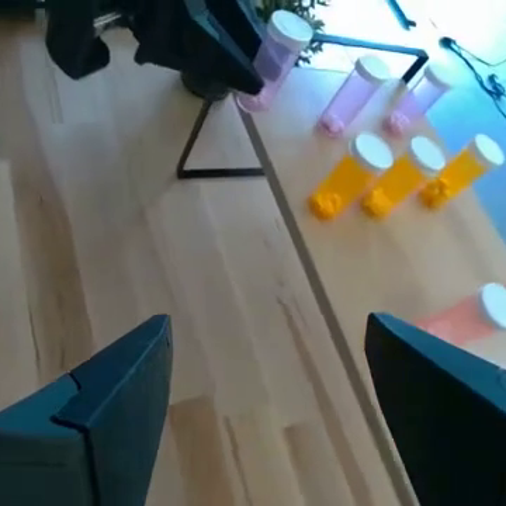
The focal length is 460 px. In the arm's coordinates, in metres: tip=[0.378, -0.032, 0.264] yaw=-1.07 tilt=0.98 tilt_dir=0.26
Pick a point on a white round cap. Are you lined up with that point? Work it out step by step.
White round cap: at (370, 149)
Going straight down, the gripper lands at: (119, 474)
Gap right in the picture ≈ 0.095 m
Gap up in the picture ≈ 0.154 m
Picture right, in the arm's axes = (cos(yaw), sin(yaw)) = (cos(-1.07), sin(-1.07)) = (0.480, -0.877)
Picture up, in the arm's axes = (-sin(yaw), cos(yaw)) = (0.877, 0.480)
Move = gap right * picture right + gap up * picture up = 0.095 * (0.480, -0.877) + 0.154 * (0.877, 0.480) = (0.181, -0.009) m
Target = tip + move = (0.378, -0.032) + (0.181, -0.009) = (0.559, -0.041) m
Length of the move = sqrt(0.181^2 + (-0.009)^2) = 0.181 m
Lined up (within 0.02 m)? 0.181 >= 0.02, so no
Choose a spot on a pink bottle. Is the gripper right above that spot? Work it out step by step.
Pink bottle: at (370, 75)
Going straight down, the gripper lands at: (119, 474)
Gap right in the picture ≈ 0.112 m
Gap up in the picture ≈ 0.238 m
Picture right, in the arm's axes = (cos(yaw), sin(yaw)) = (cos(-1.07), sin(-1.07)) = (0.480, -0.877)
Picture up, in the arm's axes = (-sin(yaw), cos(yaw)) = (0.877, 0.480)
Move = gap right * picture right + gap up * picture up = 0.112 * (0.480, -0.877) + 0.238 * (0.877, 0.480) = (0.262, 0.016) m
Target = tip + move = (0.378, -0.032) + (0.262, 0.016) = (0.640, -0.016) m
Length of the move = sqrt(0.262^2 + 0.016^2) = 0.262 m
Lined up (within 0.02 m)? 0.262 >= 0.02, so no
